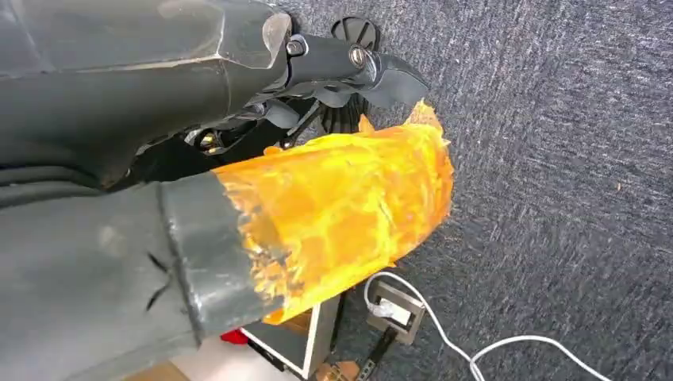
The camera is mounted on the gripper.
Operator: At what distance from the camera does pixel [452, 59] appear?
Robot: 0.564 metres
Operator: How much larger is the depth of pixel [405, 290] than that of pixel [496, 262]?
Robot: 0.107 metres
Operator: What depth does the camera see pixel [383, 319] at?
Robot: 0.770 metres
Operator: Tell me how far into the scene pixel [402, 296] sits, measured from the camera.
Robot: 0.729 metres
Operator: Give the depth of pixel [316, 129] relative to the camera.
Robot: 0.698 metres
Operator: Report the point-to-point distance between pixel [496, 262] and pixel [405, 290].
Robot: 0.200 metres
